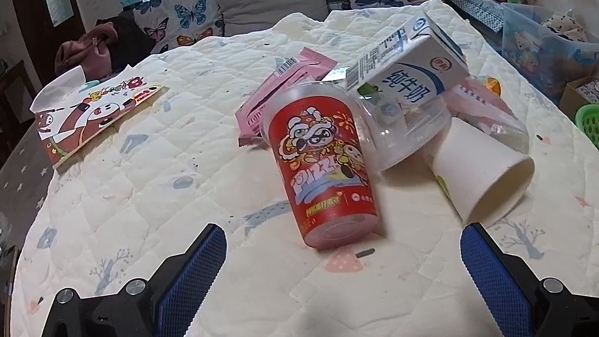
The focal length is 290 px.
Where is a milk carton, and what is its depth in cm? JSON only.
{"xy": [410, 71], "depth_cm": 24.3}
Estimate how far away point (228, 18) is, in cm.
144.9
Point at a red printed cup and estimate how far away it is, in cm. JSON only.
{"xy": [325, 166], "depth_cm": 19.7}
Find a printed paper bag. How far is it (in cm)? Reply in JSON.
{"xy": [92, 114], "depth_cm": 38.3}
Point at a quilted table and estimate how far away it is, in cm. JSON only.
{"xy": [342, 319], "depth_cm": 17.3}
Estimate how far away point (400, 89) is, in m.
0.263
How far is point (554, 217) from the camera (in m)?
0.211
